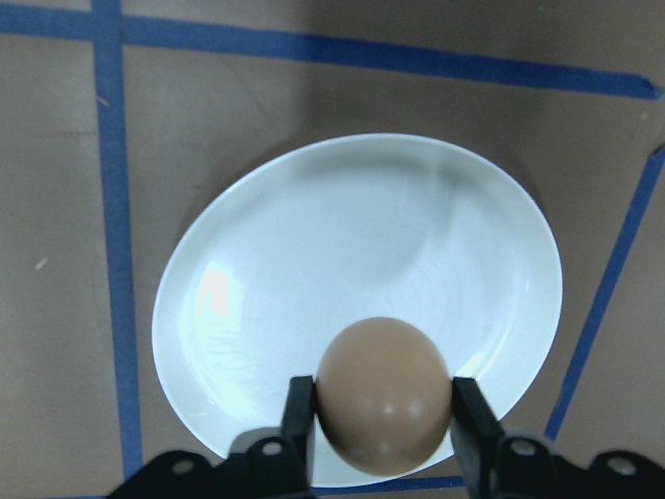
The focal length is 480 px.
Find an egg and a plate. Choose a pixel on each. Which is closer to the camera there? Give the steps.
Egg: pixel (383, 393), depth ≈ 12.9 cm
Plate: pixel (343, 238), depth ≈ 21.2 cm
Depths: 12.9 < 21.2
Closer to the camera: egg
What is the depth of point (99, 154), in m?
0.186
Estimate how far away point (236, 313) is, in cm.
21.8
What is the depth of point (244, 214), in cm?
19.8
